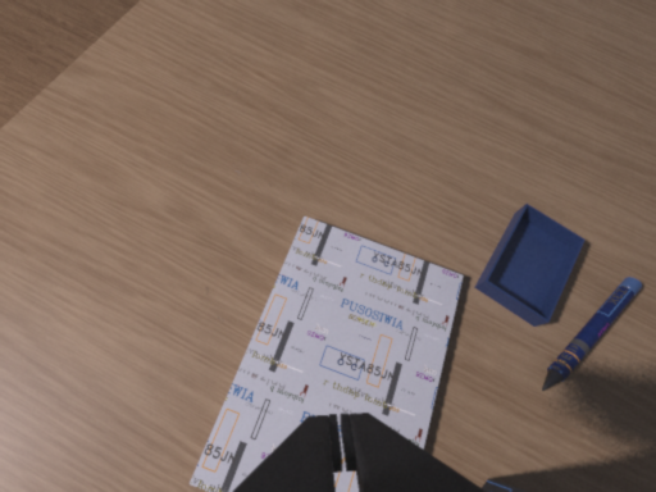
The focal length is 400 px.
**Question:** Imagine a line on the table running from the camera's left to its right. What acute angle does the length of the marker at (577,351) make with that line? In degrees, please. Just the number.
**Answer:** 41

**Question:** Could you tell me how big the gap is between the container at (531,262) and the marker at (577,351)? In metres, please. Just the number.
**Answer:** 0.024

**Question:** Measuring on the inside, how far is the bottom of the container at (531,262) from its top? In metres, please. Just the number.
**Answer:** 0.017

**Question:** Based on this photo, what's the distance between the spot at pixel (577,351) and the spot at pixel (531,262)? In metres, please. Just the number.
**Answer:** 0.076

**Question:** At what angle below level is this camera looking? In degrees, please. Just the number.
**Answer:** 67

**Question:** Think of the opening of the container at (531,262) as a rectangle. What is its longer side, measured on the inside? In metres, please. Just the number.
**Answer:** 0.081

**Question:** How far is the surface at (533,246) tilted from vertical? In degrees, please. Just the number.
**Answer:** 90

